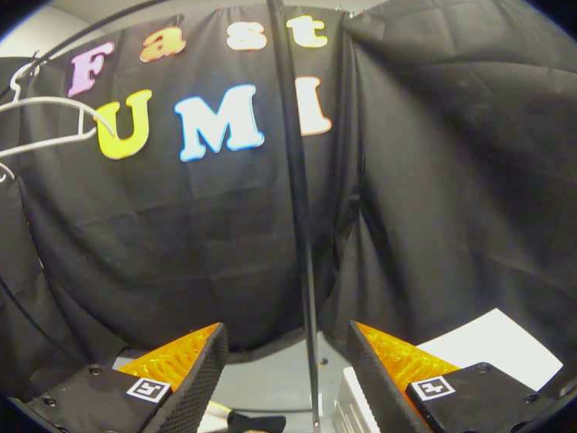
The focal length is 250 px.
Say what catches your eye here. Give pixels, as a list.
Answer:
- white box (484, 345)
- hangers (24, 123)

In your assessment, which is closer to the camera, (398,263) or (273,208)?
(398,263)

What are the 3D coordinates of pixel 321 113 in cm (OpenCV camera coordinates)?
(14.0, -50.0, 95.6)

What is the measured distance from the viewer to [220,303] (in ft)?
3.333

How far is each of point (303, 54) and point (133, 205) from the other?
3.460 feet

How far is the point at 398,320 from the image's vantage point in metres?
0.863

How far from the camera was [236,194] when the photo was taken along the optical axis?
959 mm

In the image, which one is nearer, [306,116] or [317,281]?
[306,116]

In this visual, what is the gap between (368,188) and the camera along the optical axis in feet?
3.063

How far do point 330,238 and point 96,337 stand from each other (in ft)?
4.288

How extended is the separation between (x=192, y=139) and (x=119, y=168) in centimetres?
34.9

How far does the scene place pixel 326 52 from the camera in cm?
89.5

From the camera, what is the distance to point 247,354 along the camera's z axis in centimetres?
109.8

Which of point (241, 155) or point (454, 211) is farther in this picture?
point (241, 155)

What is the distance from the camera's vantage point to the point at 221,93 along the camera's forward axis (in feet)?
2.887

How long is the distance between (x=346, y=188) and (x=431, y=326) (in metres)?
0.743

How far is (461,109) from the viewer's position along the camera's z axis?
51.1 centimetres

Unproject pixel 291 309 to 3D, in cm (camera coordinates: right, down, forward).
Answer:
(1.6, 53.1, 116.2)
